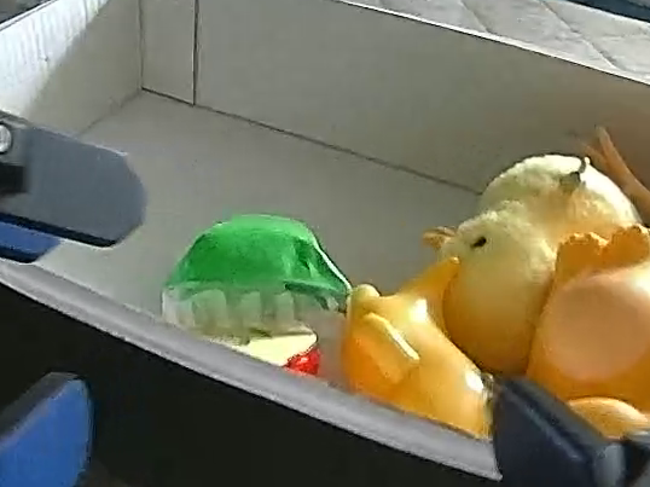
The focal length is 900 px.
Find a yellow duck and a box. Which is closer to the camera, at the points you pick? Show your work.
Yellow duck: pixel (400, 359), depth ≈ 23.5 cm
Box: pixel (366, 125), depth ≈ 37.3 cm
Depths: 23.5 < 37.3
Closer to the camera: yellow duck
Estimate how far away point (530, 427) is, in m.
0.106
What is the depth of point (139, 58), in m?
0.412
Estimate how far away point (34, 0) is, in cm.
56.4
